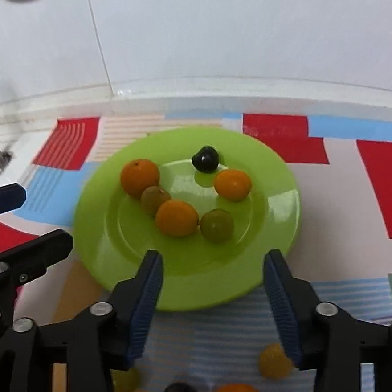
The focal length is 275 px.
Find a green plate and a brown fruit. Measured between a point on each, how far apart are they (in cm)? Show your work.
Green plate: at (276, 228), depth ≈ 23.0 cm
Brown fruit: at (154, 199), depth ≈ 24.6 cm
Offset across the image ≈ 11.0 cm
Depth offset = 24.6 − 23.0 = 1.6 cm
Distance = √(offset across the image² + depth offset²) = √(11.0² + 1.6²) = 11.1 cm
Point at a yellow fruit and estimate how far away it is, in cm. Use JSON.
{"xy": [274, 360], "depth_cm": 15.0}
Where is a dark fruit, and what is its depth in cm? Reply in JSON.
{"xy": [204, 158], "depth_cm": 28.2}
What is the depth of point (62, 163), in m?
0.331
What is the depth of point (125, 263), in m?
0.219
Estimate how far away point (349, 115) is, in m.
0.332
